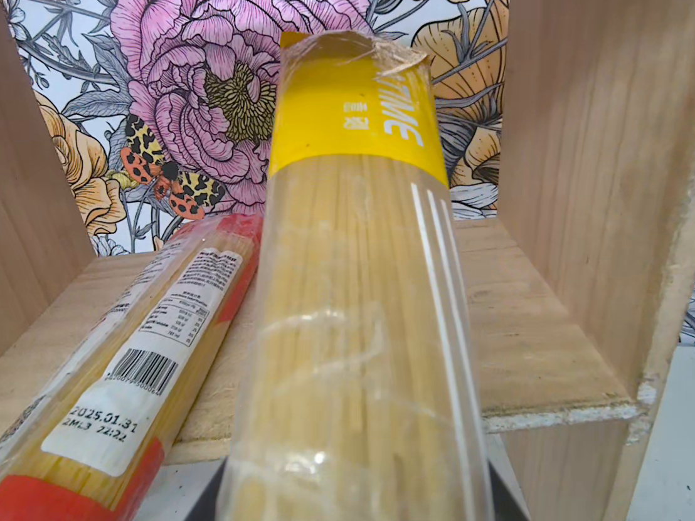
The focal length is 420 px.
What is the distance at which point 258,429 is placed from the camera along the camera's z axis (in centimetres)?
7.8

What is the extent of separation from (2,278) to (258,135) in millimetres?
309

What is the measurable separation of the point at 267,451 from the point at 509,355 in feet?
0.657

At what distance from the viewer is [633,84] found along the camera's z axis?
17.8cm

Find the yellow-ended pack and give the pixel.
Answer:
(355, 283)

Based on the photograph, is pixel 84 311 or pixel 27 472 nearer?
pixel 27 472

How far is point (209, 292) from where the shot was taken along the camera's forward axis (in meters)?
0.276

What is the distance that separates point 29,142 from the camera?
0.321 metres

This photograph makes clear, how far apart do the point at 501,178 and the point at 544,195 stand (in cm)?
8.3

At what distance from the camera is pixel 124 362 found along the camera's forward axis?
0.221 m

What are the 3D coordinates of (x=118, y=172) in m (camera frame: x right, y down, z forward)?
(-0.326, -0.119, 0.602)

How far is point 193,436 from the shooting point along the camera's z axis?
22.4 cm

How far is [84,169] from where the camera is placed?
0.612m

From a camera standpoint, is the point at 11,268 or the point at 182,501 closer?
the point at 11,268

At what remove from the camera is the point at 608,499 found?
0.248 meters

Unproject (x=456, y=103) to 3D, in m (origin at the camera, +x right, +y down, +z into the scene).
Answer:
(0.123, -0.167, 0.460)

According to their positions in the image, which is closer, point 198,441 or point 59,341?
point 198,441

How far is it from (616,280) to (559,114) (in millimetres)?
98

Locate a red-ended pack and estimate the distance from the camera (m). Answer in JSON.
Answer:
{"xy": [108, 412], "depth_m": 0.197}
